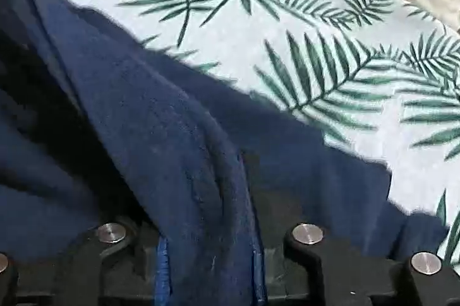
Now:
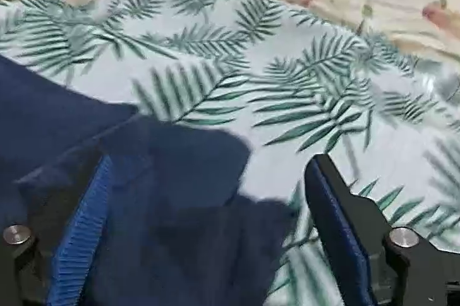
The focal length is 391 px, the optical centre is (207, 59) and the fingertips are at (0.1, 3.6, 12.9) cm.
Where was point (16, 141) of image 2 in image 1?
[109, 109]
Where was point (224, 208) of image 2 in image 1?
[374, 219]
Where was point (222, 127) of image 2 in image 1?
[368, 116]
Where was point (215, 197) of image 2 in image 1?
[368, 206]
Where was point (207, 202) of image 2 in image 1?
[358, 210]
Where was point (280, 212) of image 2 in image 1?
[436, 227]
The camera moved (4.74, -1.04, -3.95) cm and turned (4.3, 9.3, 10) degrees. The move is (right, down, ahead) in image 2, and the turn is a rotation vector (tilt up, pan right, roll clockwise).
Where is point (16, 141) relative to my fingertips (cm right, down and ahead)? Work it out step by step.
Match in image 1: (109, 109)
Lens distortion: too large to triangulate
Estimated depth ≈ 19.6 cm
Right of the camera ≈ -10.7 cm
Down from the camera ≈ 4.6 cm
Offset = (right, down, depth) − fingertips = (-10.7, 4.6, 19.6) − (0.1, 3.6, 12.9) = (-10.8, 1.0, 6.7) cm
Between the fingers? no
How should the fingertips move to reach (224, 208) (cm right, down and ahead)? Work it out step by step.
Match in image 1: (374, 219)
Lens distortion: too large to triangulate
Estimated depth ≈ 18.2 cm
Right of the camera ≈ 0.8 cm
Down from the camera ≈ 7.4 cm
Offset = (right, down, depth) − fingertips = (0.8, 7.4, 18.2) − (0.1, 3.6, 12.9) = (0.7, 3.8, 5.3) cm
Between the fingers? no
